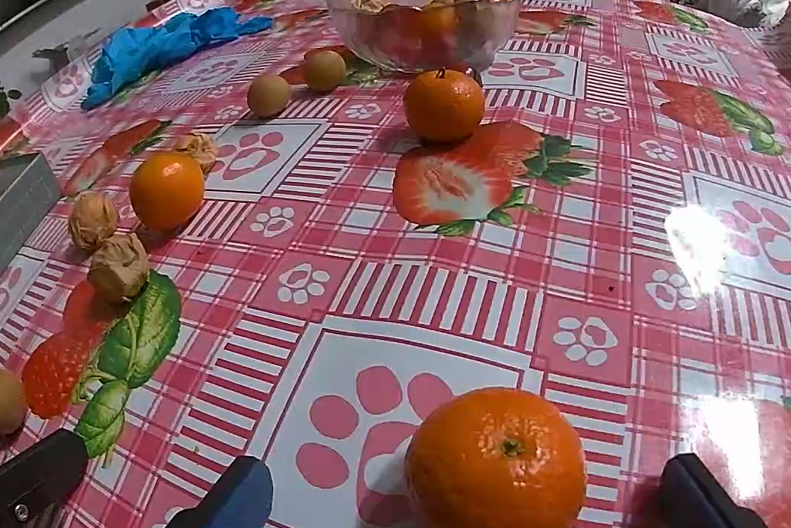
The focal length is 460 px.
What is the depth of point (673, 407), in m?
0.12
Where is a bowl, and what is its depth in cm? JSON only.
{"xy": [410, 37], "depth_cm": 22.7}
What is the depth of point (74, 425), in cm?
12.0
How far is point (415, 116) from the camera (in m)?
0.19
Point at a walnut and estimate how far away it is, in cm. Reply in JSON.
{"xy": [120, 269], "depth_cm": 13.8}
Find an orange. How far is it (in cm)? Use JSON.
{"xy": [494, 466], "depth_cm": 8.3}
